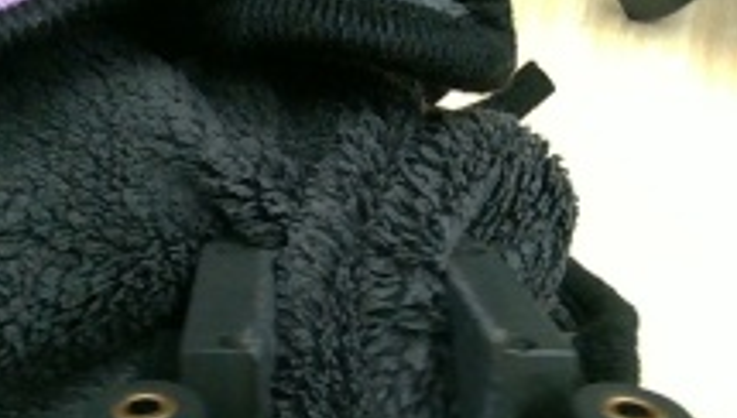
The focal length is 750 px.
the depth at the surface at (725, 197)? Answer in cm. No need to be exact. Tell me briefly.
Its depth is about 20 cm.
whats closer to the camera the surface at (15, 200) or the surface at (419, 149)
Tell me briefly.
The closer one is the surface at (15, 200).
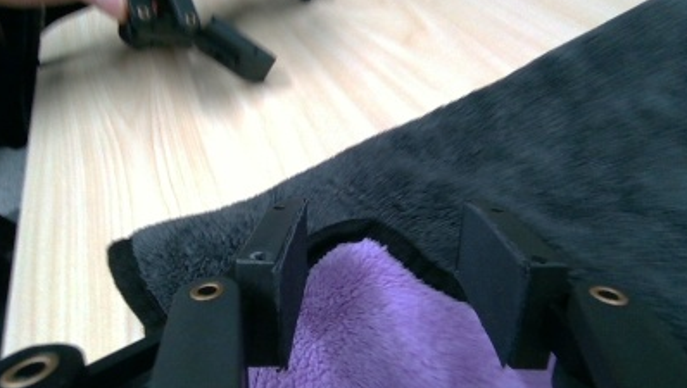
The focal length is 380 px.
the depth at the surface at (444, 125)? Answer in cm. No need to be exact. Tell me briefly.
Its depth is about 15 cm.
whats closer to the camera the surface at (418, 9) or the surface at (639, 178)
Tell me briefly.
The closer one is the surface at (639, 178).
